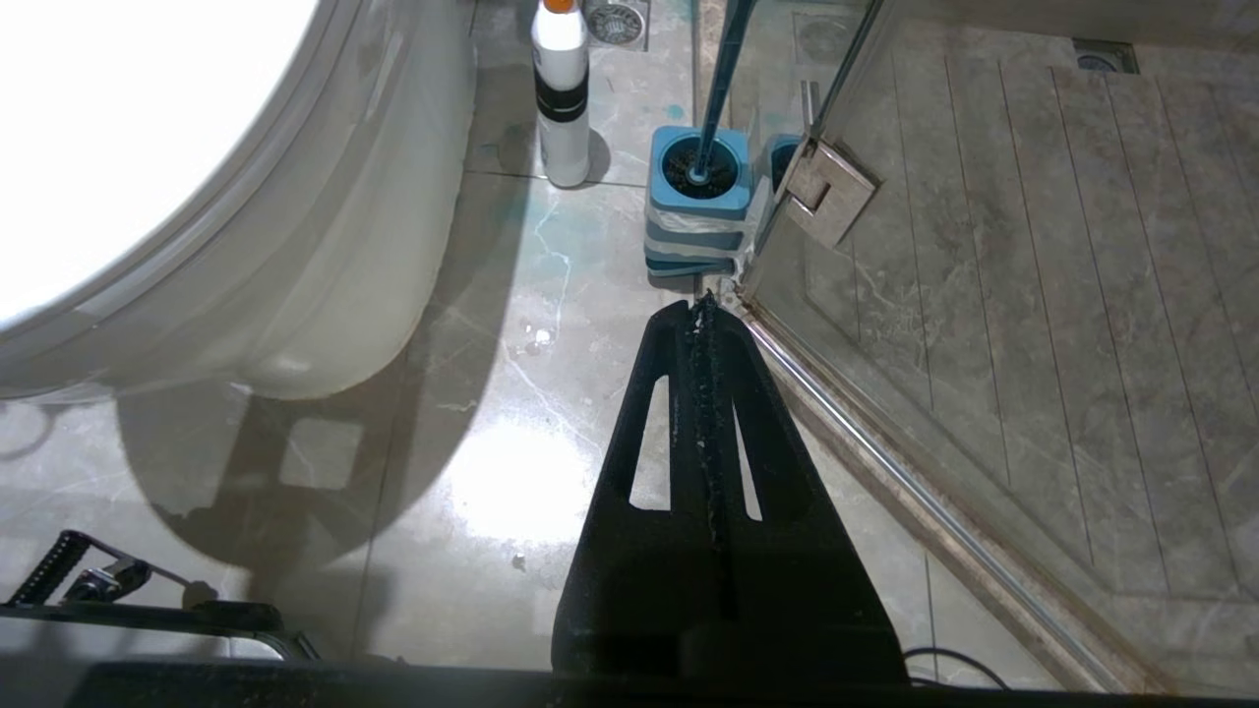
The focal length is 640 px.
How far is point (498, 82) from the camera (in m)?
0.876
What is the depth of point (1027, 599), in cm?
61.4
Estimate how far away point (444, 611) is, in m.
0.644
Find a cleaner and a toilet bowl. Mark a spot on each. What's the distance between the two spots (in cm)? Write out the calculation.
Cleaner: at (562, 37), depth ≈ 61.2 cm
Toilet bowl: at (233, 134), depth ≈ 31.8 cm
Difference in the image plane ≈ 23.6 cm
Depth difference = 61.2 - 31.8 = 29.4 cm
Total distance = √(difference in the image plane² + depth difference²) = √(23.6² + 29.4²) = 37.7 cm
